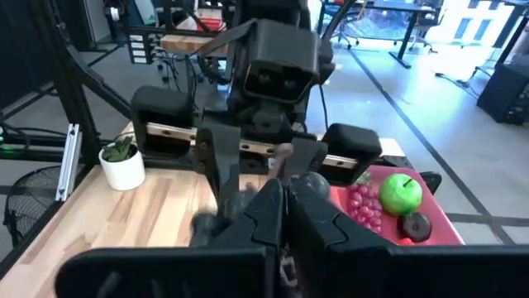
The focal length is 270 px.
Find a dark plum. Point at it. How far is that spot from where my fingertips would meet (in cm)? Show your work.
Where the fingertips would meet: at (289, 192), depth ≈ 10.9 cm
Dark plum: at (413, 225), depth ≈ 46.8 cm
Ahead = object depth - fingertip depth = 46.8 - 10.9 = 35.9 cm
Right of the fingertips ≈ 25.3 cm
Down from the fingertips ≈ 11.9 cm
Straight-line distance = √(ahead² + right² + down²) = √(35.9² + 25.3² + 11.9²) = 45.5 cm
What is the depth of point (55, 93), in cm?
264.5
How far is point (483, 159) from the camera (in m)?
2.222
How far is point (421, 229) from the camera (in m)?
0.461
